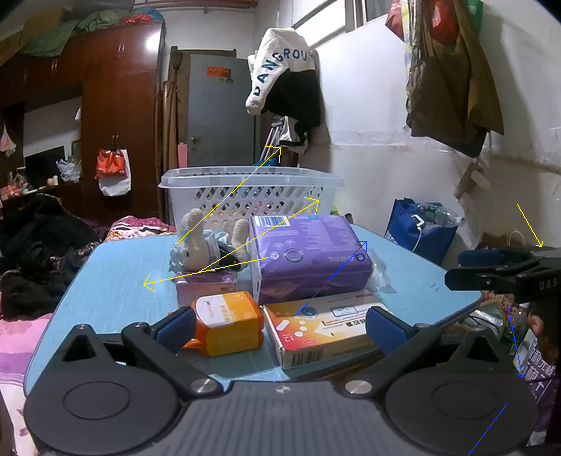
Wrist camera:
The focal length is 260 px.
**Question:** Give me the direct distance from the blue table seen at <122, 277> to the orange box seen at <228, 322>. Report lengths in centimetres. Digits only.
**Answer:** 22.5

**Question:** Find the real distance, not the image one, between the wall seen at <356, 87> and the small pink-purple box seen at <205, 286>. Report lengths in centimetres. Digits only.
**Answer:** 131.3

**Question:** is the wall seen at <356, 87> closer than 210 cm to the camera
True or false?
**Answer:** True.

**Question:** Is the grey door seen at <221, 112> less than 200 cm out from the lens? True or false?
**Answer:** False.

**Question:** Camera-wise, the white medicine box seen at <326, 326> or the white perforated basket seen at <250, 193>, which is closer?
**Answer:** white medicine box

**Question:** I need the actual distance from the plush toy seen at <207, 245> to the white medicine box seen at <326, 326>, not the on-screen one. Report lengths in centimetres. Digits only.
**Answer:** 14.3

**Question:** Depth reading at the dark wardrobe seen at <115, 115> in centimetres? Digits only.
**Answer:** 186.8

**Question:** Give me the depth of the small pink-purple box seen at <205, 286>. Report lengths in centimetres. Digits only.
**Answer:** 24.9

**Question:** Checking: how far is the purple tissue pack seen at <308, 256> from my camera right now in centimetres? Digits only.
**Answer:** 25.5

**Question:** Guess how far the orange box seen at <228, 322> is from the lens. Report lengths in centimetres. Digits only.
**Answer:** 20.0

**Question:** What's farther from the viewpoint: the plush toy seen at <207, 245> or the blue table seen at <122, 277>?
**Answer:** blue table

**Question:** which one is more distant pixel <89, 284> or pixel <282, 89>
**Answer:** pixel <282, 89>

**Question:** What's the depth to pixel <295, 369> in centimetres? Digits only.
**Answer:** 20.4

